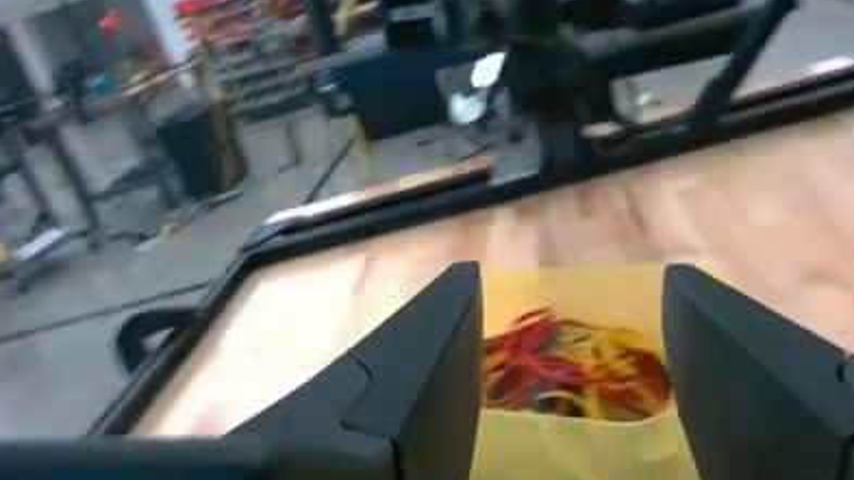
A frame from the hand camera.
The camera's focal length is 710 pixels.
The small yellow plastic bin at x=574, y=468 — how far ahead of the fingertips along the approach axis in meters? Number only.
0.146
As viewed from the wrist camera, by how much is the small yellow plastic bin at x=574, y=468 above or below the gripper's line in meters? Number only. Use signs: + is up.
-0.170
